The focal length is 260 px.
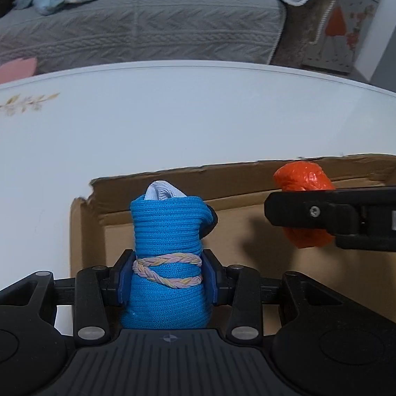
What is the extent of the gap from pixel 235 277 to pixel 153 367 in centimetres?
6.8

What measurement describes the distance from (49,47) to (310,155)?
73.5 cm

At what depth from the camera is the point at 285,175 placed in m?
0.152

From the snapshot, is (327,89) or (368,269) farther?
(327,89)

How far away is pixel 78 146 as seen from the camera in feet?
0.794

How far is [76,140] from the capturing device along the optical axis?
24.5 cm

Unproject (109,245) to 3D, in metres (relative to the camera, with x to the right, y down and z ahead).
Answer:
(-0.065, 0.035, 0.191)

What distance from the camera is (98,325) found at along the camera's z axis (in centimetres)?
6.7

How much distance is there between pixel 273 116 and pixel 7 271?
0.306 meters

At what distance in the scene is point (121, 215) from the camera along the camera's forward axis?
19.9 centimetres

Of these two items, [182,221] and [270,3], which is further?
[270,3]

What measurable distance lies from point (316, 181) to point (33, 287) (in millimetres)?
147

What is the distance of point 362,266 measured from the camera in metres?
0.205

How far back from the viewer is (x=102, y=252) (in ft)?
0.588

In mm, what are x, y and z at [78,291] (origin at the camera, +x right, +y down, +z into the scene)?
(-42, 33, 85)

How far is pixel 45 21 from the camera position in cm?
53.7

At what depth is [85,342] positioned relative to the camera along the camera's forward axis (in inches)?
2.32

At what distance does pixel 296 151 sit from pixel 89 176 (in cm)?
20.4

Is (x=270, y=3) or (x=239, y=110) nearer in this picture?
(x=239, y=110)

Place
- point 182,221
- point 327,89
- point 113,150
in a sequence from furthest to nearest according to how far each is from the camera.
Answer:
point 327,89 > point 113,150 > point 182,221

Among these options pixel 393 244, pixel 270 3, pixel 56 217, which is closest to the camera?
pixel 393 244

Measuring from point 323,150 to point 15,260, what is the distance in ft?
1.042

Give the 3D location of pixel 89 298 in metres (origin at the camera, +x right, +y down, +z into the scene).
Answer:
(-0.036, 0.034, 0.082)
